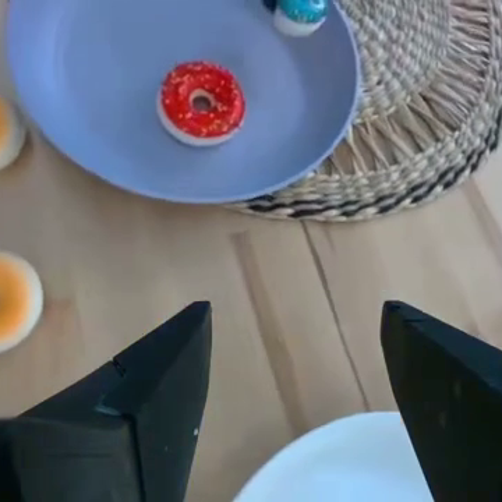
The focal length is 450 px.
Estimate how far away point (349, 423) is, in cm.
22.0
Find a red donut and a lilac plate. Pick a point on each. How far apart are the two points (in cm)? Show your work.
Red donut: pixel (202, 98), depth ≈ 25.5 cm
Lilac plate: pixel (94, 49), depth ≈ 26.7 cm
Difference in the image plane ≈ 7.5 cm
Depth difference = 26.7 - 25.5 = 1.2 cm
Distance = √(difference in the image plane² + depth difference²) = √(7.5² + 1.2²) = 7.6 cm
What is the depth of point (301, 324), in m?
0.26
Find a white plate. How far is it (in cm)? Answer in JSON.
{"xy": [352, 462], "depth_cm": 23.0}
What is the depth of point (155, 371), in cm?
7.0
